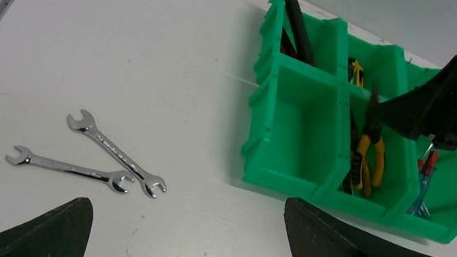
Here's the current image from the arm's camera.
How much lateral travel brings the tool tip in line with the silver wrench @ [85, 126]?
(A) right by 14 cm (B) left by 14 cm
B
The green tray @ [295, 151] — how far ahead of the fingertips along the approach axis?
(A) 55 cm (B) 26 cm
B
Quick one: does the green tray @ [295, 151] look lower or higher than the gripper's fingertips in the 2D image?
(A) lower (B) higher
B
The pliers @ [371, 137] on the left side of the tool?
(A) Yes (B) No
B
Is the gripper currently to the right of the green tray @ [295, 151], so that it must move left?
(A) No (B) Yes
A
